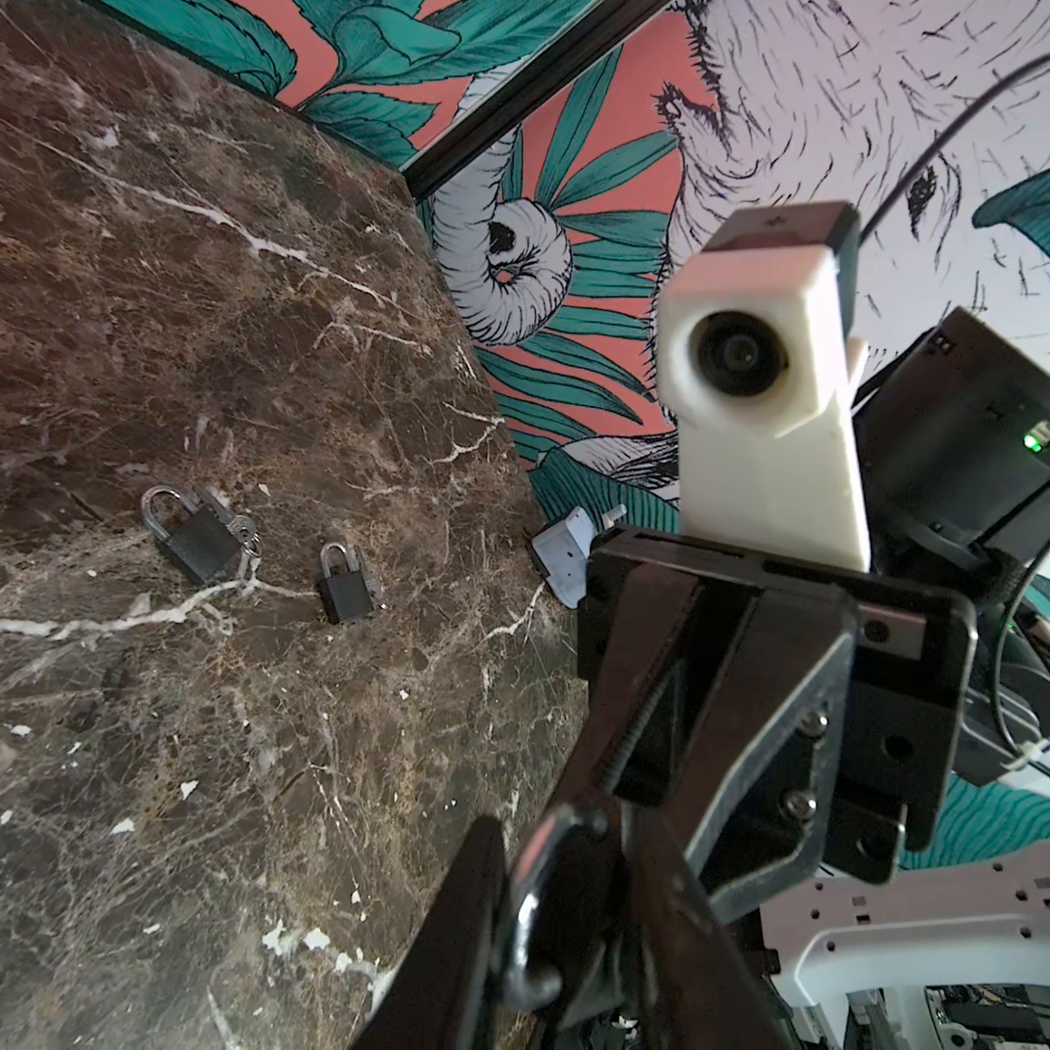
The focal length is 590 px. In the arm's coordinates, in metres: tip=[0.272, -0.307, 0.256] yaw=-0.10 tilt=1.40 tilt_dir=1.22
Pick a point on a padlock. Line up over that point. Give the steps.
Padlock: pixel (201, 544)
Where the gripper would land: (555, 847)
Error right in the image ~ 0.002 m
Error up in the image ~ 0.180 m
Image right, in the arm's axes = (cos(yaw), sin(yaw)) = (cos(-0.10), sin(-0.10)) = (0.995, -0.100)
Image up, in the arm's axes = (-sin(yaw), cos(yaw)) = (0.100, 0.995)
Move = error right * image right + error up * image up = 0.002 * (0.995, -0.100) + 0.180 * (0.100, 0.995) = (0.020, 0.179) m
Target = tip + move = (0.272, -0.307) + (0.020, 0.179) = (0.292, -0.128) m
Length of the move = sqrt(0.020**2 + 0.179**2) = 0.180 m
Already lined up (within 0.02 m)? 0.180 >= 0.02, so no
